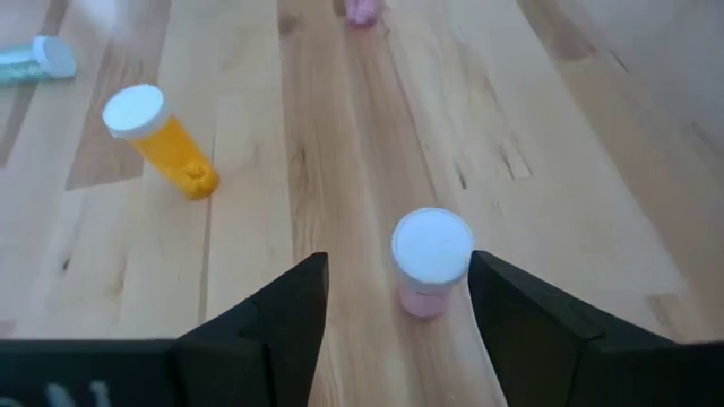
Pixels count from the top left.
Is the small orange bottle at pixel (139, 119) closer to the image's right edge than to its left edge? No
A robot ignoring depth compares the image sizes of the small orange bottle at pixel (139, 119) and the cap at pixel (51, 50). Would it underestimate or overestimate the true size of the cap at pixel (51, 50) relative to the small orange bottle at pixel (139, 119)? Underestimate
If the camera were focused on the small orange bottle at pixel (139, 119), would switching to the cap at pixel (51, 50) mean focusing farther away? Yes
